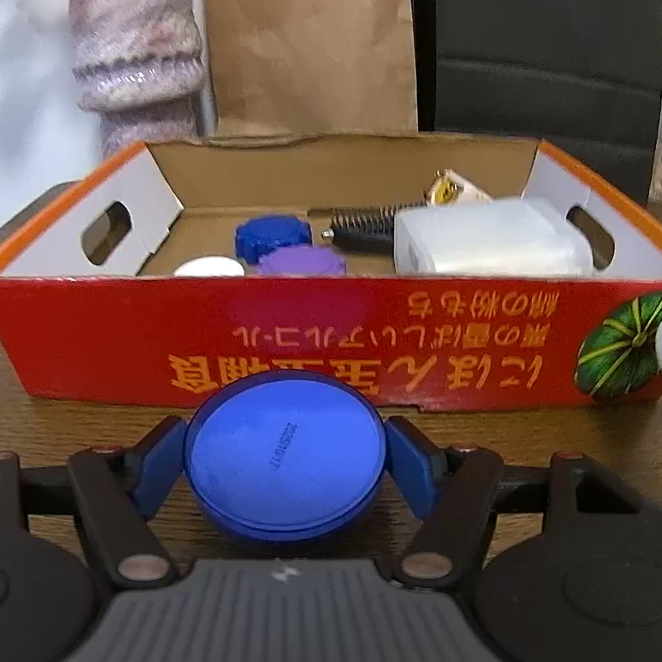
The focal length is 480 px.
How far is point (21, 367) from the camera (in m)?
0.207
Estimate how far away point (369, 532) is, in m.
0.154
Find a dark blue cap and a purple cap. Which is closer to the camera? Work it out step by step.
Dark blue cap: at (259, 236), depth ≈ 31.9 cm
Purple cap: at (288, 259), depth ≈ 28.5 cm
Depths: 28.5 < 31.9
Closer to the camera: purple cap
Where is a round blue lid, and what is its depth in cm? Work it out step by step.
Position in the image: (288, 449)
Edge pixels: (186, 454), (384, 454)
Span in the image = 384 - 186 = 198 px
Physical span ≈ 6.0 cm
Depth = focal length × physical span / span in the image = 480 × 6.0 / 198 = 14.5 cm
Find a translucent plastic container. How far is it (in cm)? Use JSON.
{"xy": [510, 236], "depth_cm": 20.3}
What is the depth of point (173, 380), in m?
0.199
